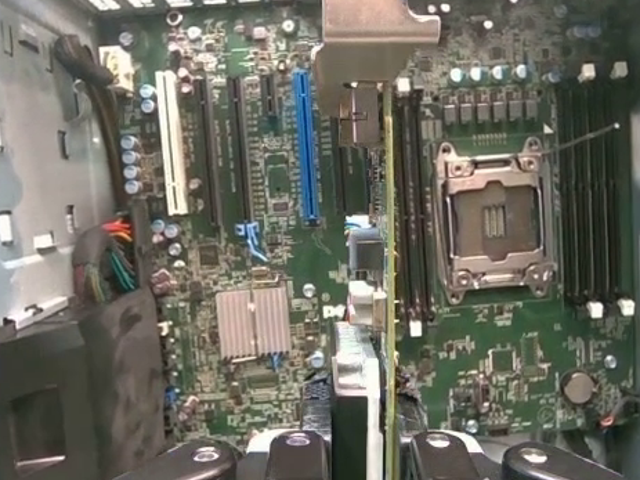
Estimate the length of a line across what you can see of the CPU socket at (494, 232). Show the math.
Actual size ≈ 8.3 cm
Edges: (489, 155), (498, 286)
Apparent size = √((498 - 489)² + (286 - 155)²) = 131 px
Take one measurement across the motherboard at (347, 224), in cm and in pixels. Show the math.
Actual size ≈ 31.0 cm
Edges: (150, 258), (629, 176)
Apparent size = √((629 - 150)² + (258 - 176)²) = 486 px
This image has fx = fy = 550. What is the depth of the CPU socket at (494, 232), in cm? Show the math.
Distance from the camera = focal length × actual size / apparent size = 550 × 8.3 / 131 = 34.8 cm
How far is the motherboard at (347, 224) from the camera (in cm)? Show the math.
Distance from the camera = focal length × actual size / apparent size = 550 × 31.0 / 486 = 35.1 cm
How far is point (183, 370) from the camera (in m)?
0.35
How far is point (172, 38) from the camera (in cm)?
33.4
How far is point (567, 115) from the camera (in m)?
0.34
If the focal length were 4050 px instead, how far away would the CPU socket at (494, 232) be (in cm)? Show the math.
Distance from the camera = focal length × actual size / apparent size = 4050 × 8.3 / 131 = 256.6 cm
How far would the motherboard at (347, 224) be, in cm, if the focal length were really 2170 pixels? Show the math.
Distance from the camera = focal length × actual size / apparent size = 2170 × 31.0 / 486 = 138.4 cm
